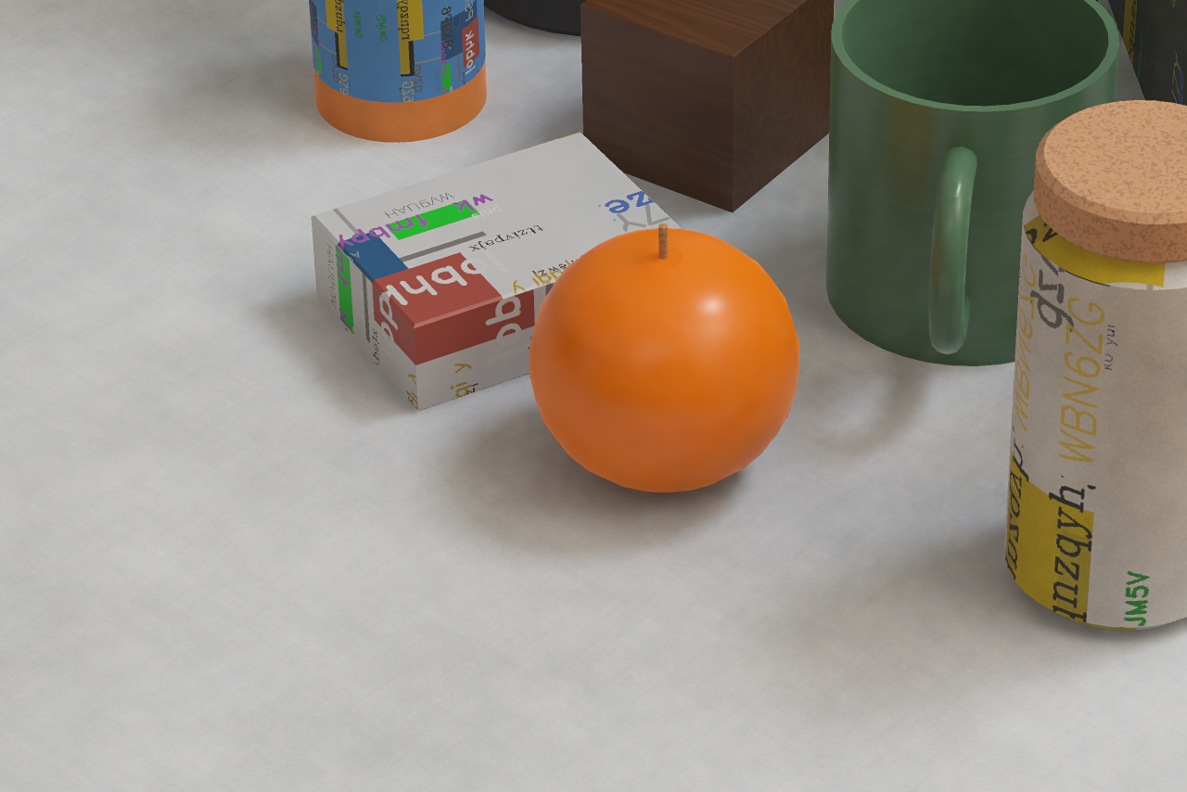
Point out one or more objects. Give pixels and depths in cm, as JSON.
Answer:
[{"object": "box", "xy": [469, 261], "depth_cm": 115.1}]

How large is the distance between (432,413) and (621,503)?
0.229ft

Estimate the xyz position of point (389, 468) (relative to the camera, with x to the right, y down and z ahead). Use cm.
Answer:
(-5.8, 2.1, 112.2)

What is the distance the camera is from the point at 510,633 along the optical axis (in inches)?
41.81

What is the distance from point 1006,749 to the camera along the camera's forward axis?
1.020 m

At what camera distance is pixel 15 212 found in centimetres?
123.3

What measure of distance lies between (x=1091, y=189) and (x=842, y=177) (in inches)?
6.72

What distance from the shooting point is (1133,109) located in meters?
1.017

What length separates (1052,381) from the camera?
1.016 m

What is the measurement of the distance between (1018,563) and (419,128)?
0.955ft

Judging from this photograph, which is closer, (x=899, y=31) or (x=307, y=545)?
(x=307, y=545)

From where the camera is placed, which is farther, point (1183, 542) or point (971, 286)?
point (971, 286)

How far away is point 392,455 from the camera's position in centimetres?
112.7

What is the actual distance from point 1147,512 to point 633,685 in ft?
0.466

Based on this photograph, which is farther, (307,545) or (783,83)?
(783,83)

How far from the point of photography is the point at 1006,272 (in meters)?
1.139

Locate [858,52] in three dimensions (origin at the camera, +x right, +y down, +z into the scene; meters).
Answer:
(0.078, -0.101, 1.167)

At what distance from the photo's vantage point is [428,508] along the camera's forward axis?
3.632ft
